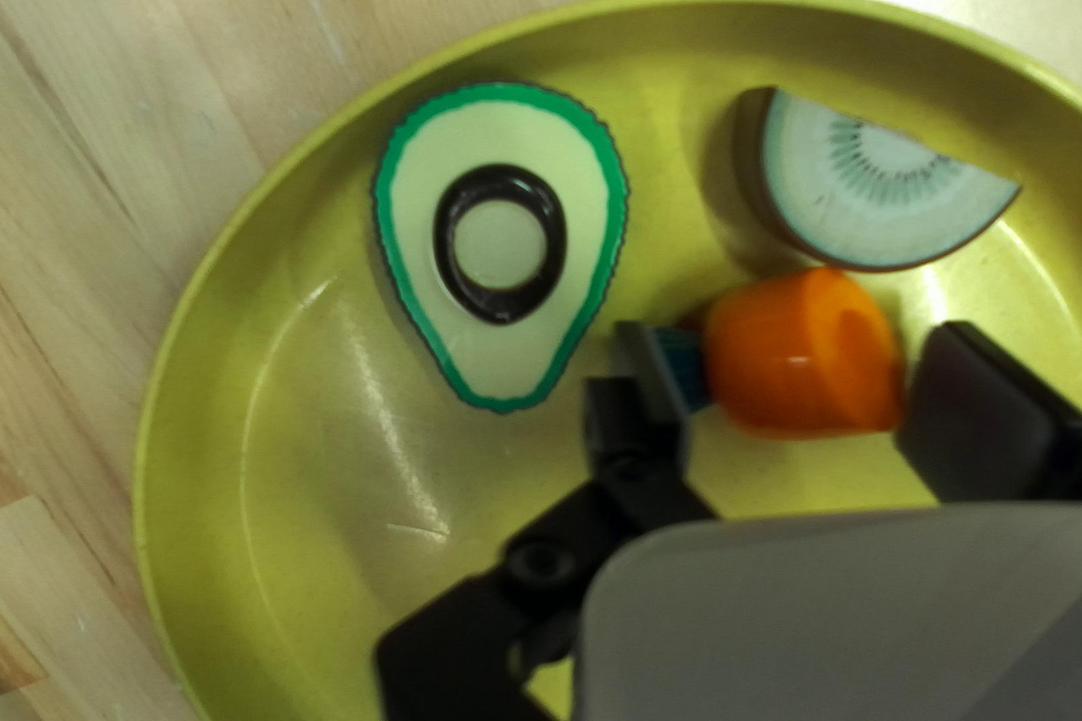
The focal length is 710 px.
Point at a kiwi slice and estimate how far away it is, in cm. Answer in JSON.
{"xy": [881, 199], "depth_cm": 13.2}
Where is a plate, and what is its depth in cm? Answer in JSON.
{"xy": [300, 535], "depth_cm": 19.0}
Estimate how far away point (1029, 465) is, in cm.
11.8
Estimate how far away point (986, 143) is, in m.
0.142
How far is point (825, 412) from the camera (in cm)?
14.0
